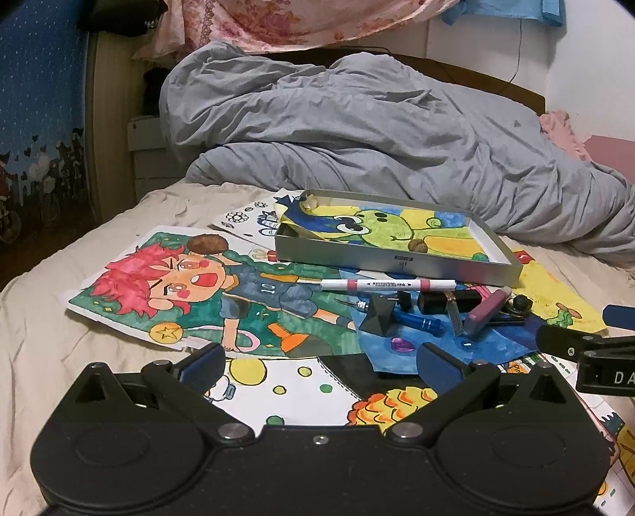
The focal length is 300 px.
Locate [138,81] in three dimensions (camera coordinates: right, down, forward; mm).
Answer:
(-783, -820, 889)

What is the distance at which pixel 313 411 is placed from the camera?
20.0 cm

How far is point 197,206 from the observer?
22.60 inches

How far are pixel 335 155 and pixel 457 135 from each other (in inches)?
12.23

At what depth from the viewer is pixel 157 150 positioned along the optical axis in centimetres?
101.3

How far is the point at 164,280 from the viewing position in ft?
1.069

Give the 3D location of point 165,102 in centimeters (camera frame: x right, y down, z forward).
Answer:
(-47.5, -52.2, 70.4)

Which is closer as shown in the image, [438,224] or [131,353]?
[131,353]

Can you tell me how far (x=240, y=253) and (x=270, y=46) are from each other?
1098 millimetres

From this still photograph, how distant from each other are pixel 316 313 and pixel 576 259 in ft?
2.061

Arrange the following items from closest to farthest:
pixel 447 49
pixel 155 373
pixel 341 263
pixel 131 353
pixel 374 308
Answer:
1. pixel 155 373
2. pixel 131 353
3. pixel 374 308
4. pixel 341 263
5. pixel 447 49

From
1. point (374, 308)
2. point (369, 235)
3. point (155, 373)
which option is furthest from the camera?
point (369, 235)

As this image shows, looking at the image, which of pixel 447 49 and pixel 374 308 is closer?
pixel 374 308

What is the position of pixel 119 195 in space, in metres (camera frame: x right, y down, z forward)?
(-0.860, -0.333, 1.019)

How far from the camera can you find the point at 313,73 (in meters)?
0.795

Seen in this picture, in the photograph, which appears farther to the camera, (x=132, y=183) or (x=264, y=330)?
(x=132, y=183)

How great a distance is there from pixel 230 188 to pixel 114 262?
395mm

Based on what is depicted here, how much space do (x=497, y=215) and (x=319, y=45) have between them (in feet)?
3.375

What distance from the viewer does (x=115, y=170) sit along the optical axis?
0.959 meters

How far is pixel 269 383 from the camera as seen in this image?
219 millimetres

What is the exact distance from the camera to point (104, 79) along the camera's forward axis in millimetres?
715

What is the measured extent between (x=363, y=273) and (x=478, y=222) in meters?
0.316

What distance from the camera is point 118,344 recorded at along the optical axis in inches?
8.90
